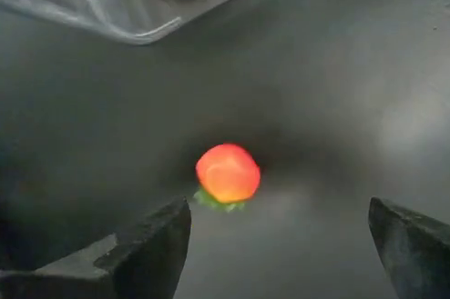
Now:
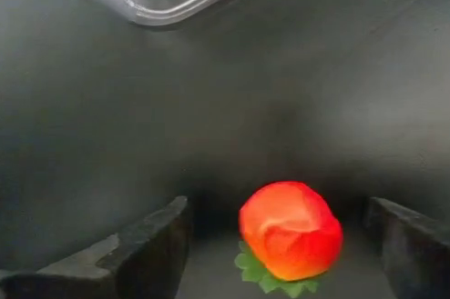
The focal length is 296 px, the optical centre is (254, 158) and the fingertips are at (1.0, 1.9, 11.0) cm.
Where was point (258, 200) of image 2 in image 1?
[207, 155]
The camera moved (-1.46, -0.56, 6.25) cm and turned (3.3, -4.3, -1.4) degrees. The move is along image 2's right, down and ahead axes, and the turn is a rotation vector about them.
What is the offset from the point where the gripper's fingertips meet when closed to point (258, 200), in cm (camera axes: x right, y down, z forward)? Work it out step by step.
Match in image 1: (207, 155)
Lens distortion: small
Corrected for the turn = (207, 155) rotated by (-3.3, 4.3, 1.4) degrees = (229, 171)
Parallax in x = 229 − 258 = -29 px
Pixels from centre = 229 − 254 = -25 px
Depth = (focal length × move right − pixels from centre × move ahead) ÷ parallax = (296 × (-1.46) − (-25) × 6.25) ÷ (-29) = (-432.16 − (-156.25)) ÷ (-29) = -275.91 ÷ (-29) = 9.5 cm
Right of the camera = (x − centre x) × depth ÷ focal length = (258 − 254) × 9.5 ÷ 296 = 0.1 cm
Down from the camera = (y − centre y) × depth ÷ focal length = (200 − 158) × 9.5 ÷ 296 = 1.3 cm
From the fingertips = (right, down, depth) − fingertips = (0.1, 1.3, 9.5) − (1.0, 1.9, 11.0) = (-0.9, -0.6, -1.5) cm
Is that point where the fingertips would close? maybe
